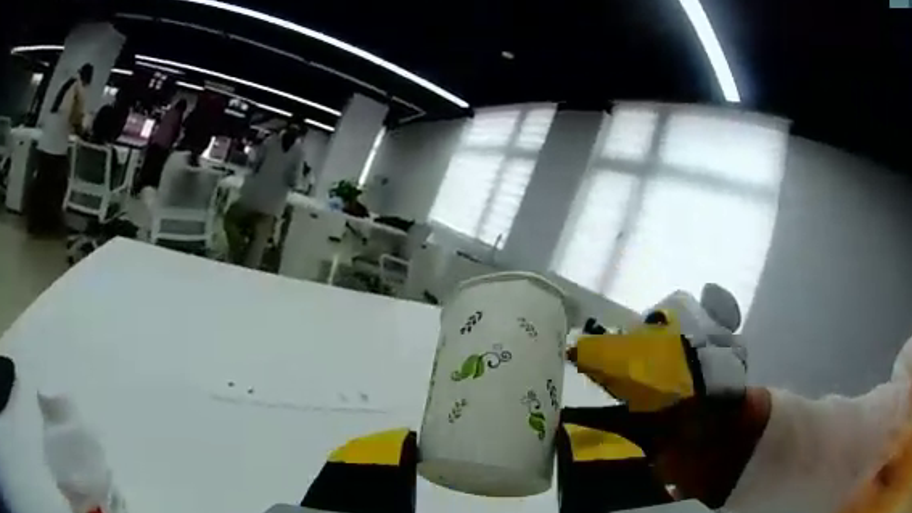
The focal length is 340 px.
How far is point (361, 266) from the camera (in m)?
3.006
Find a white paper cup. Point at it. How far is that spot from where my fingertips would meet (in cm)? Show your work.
Where the fingertips would meet: at (479, 412), depth ~ 12.4 cm
White paper cup: at (497, 370), depth ~ 11.1 cm
Forward = object depth - fingertip depth = 11.1 - 12.4 = -1.3 cm
Right of the fingertips ~ 0.6 cm
Down from the fingertips ~ -2.1 cm
Straight-line distance = sqrt(forward**2 + right**2 + down**2) = sqrt((-1.3)**2 + 0.6**2 + (-2.1)**2) = 2.5 cm
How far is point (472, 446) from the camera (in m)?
0.096
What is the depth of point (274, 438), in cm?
34.3
